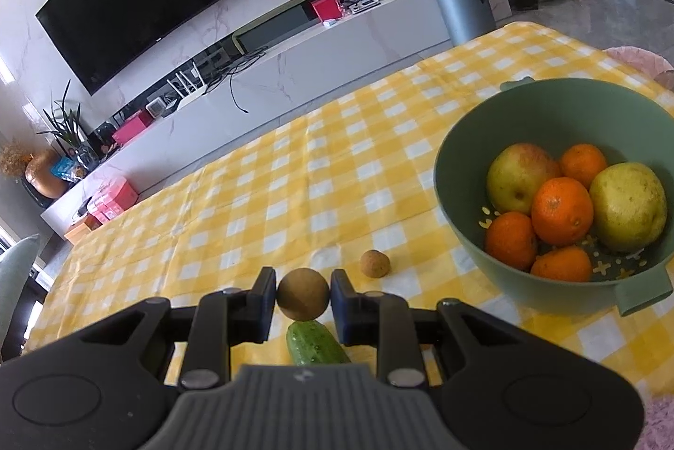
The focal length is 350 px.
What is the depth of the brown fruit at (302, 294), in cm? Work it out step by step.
Physical size ≈ 2.0 cm
Endpoints: (294, 320), (311, 269)
Size in pixels = √((311 − 294)² + (320 − 269)²) = 54 px
Depth = focal length × physical size / size in pixels = 350 × 2.0 / 54 = 13.0 cm
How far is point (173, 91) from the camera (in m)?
1.948
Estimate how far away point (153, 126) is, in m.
1.859
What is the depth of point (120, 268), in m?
0.535
